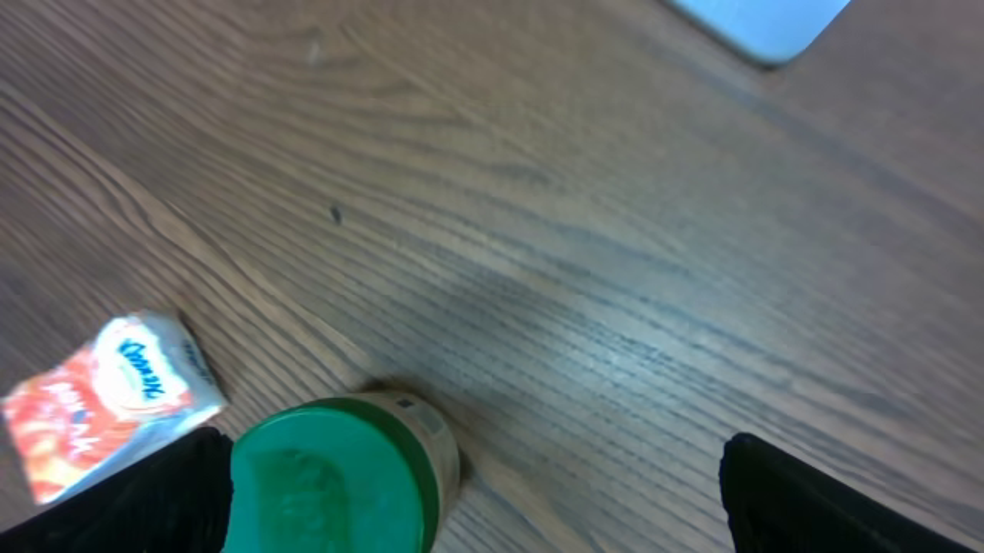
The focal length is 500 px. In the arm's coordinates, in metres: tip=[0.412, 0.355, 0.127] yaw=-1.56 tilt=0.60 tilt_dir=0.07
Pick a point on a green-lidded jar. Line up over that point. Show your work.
Green-lidded jar: at (346, 463)
Spot straight below the gripper: (500, 402)
Gap right in the picture ≈ -0.041 m
Gap up in the picture ≈ -0.011 m
Picture right, in the arm's axes = (cos(yaw), sin(yaw)) = (cos(-1.56), sin(-1.56)) = (0.011, -1.000)
Picture up, in the arm's axes = (-sin(yaw), cos(yaw)) = (1.000, 0.011)
Move = gap right * picture right + gap up * picture up = -0.041 * (0.011, -1.000) + (-0.011) * (1.000, 0.011) = (-0.011, 0.041) m
Goal = tip + move = (0.412, 0.355) + (-0.011, 0.041) = (0.401, 0.396) m
Length of the move = sqrt((-0.011)^2 + 0.041^2) = 0.042 m
Lined up before moving (within 0.02 m)? 0.042 >= 0.02, so no
